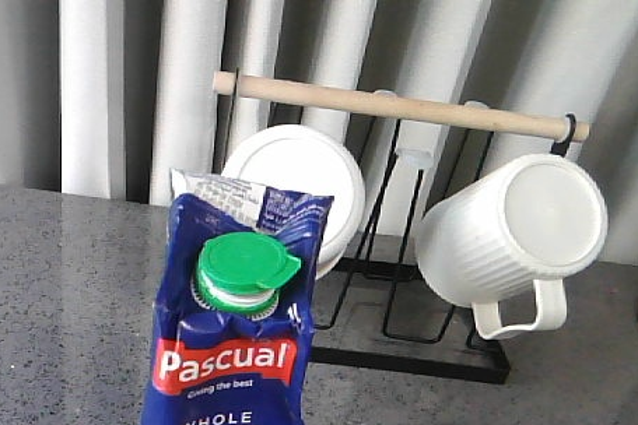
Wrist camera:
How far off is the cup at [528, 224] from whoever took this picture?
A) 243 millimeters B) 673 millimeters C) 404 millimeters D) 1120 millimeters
C
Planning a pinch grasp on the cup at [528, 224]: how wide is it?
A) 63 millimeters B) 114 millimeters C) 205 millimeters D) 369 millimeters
B
